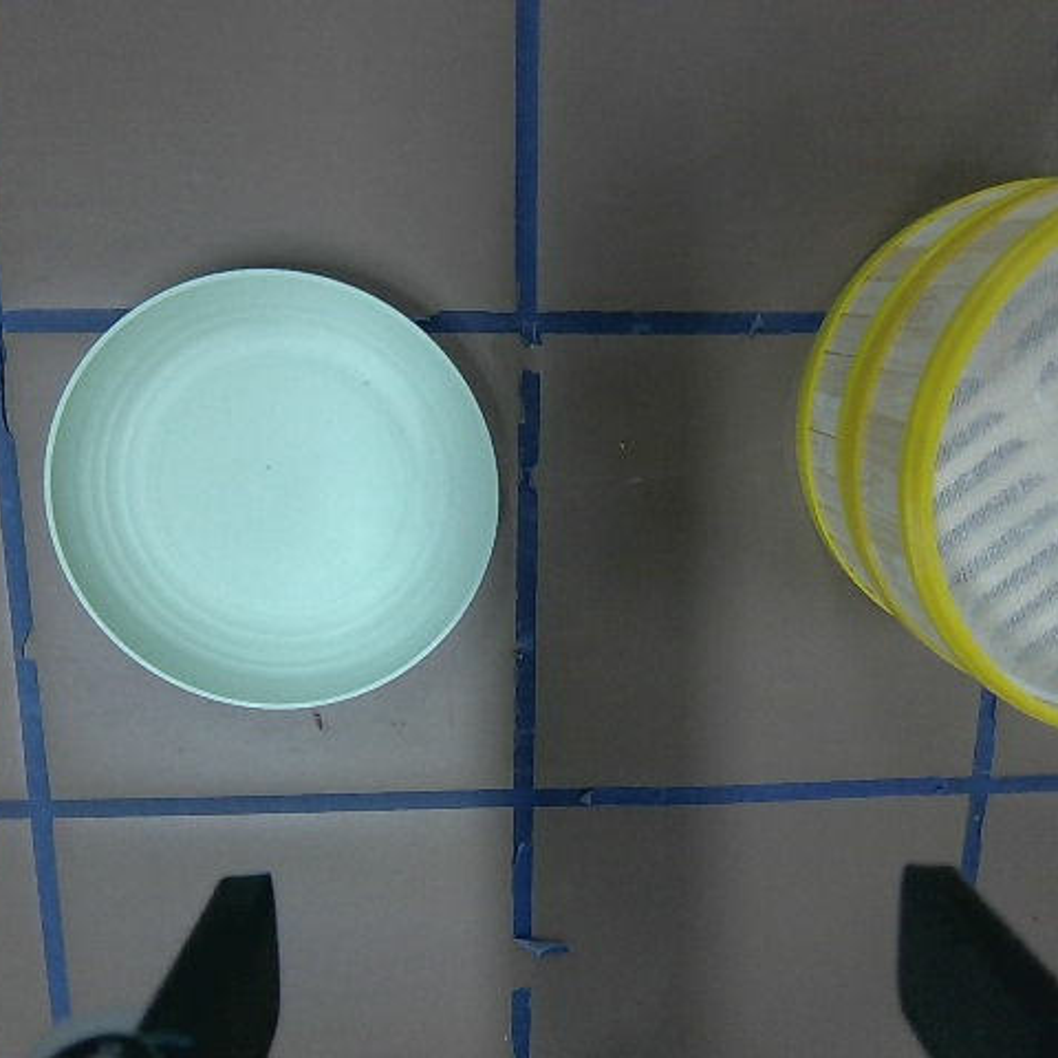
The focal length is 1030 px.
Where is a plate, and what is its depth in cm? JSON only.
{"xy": [272, 501], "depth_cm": 48.7}
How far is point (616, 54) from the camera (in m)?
0.45
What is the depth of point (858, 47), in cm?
45.3
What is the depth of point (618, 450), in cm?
49.6
